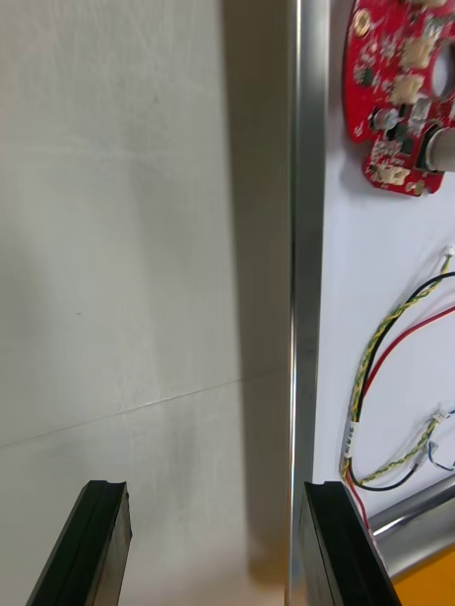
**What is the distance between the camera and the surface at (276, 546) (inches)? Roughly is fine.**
Around 9 inches

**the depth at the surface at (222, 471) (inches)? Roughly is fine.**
Around 8 inches

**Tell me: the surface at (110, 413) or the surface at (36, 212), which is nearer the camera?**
The surface at (36, 212)

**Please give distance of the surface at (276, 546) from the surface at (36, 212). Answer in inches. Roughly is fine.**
Around 9 inches

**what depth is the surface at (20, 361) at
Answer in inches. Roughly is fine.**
Around 5 inches

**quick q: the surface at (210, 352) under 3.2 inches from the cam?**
No

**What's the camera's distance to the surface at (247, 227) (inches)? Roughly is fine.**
Around 6 inches

